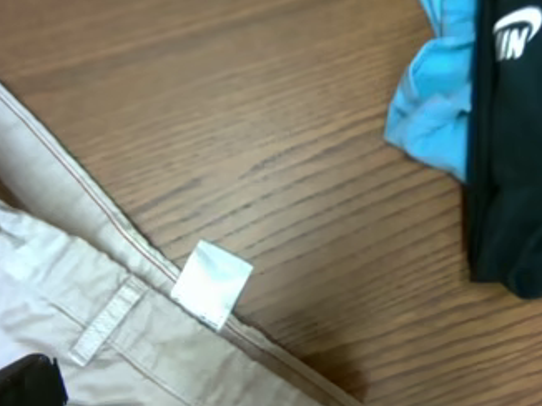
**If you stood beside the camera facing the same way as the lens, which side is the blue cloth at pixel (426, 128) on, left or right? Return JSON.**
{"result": "right"}

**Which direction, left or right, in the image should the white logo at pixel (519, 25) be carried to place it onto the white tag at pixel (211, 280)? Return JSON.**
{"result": "left"}

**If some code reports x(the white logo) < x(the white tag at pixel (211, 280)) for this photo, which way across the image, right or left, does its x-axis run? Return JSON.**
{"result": "left"}

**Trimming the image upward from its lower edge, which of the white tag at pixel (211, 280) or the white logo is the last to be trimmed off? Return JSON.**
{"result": "the white logo"}

